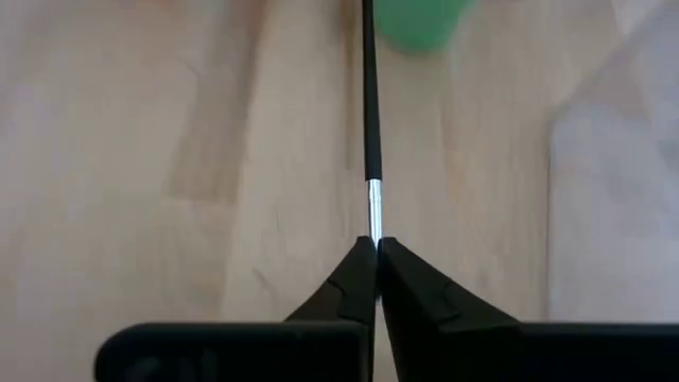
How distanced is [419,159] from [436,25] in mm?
77

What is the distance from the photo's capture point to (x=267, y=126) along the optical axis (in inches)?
6.18

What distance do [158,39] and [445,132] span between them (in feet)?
0.48

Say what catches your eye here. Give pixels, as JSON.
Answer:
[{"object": "black handle", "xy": [370, 117]}]

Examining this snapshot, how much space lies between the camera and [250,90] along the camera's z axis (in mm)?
163

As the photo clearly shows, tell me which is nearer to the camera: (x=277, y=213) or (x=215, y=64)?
(x=277, y=213)

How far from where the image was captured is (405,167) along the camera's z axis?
16.2 centimetres

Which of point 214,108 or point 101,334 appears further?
point 214,108

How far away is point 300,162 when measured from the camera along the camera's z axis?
0.15 metres

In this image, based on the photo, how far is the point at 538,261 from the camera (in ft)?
0.51

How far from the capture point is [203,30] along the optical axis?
0.17 m

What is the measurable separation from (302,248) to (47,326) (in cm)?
8.8

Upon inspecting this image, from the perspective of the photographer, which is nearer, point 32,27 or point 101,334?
point 101,334

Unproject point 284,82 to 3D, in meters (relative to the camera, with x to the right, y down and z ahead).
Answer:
(-0.028, -0.054, 0.168)

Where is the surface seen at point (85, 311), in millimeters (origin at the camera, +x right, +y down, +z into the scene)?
(-87, 40, 116)

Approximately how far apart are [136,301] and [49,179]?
60mm

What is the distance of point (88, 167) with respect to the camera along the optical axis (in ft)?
0.44

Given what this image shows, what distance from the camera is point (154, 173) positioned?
0.14m
